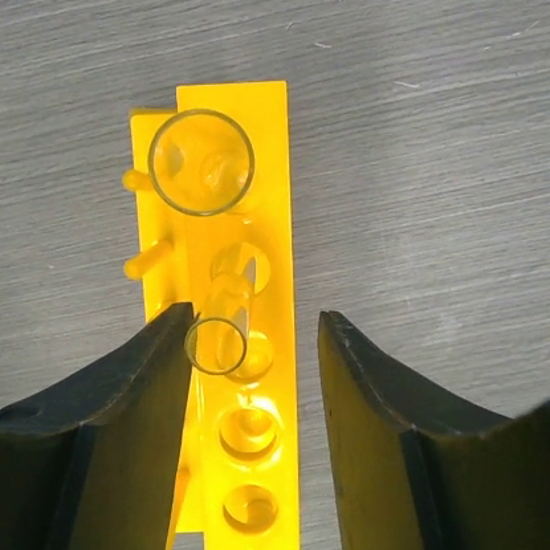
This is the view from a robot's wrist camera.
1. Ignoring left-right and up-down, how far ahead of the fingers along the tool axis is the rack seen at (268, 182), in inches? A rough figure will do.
Around 2 inches.
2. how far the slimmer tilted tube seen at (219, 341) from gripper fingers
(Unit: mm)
Around 12 millimetres.
